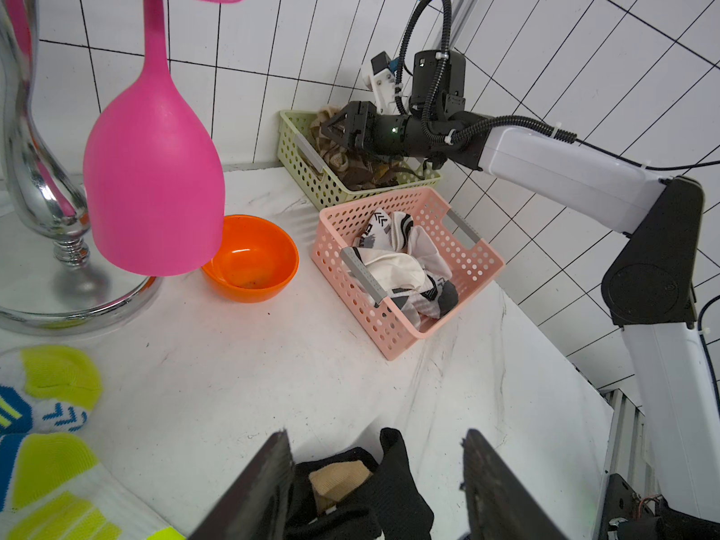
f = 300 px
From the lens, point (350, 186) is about 0.557 metres away.
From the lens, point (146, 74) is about 0.160 metres away.
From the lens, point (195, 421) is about 0.280 metres away.
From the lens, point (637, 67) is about 0.465 metres away.
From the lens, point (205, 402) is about 0.293 metres away.
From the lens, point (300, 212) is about 0.515 metres away.
